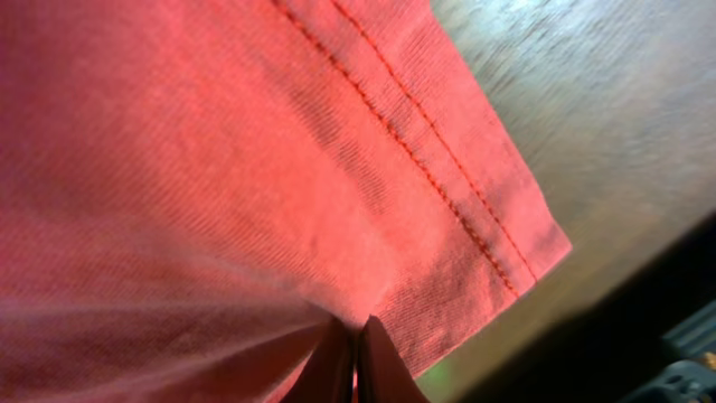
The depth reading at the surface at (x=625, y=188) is 102 mm.
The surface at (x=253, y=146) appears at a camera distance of 66 mm.
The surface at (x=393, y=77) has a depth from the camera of 65 mm.
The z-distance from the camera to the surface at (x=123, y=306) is 76 mm.
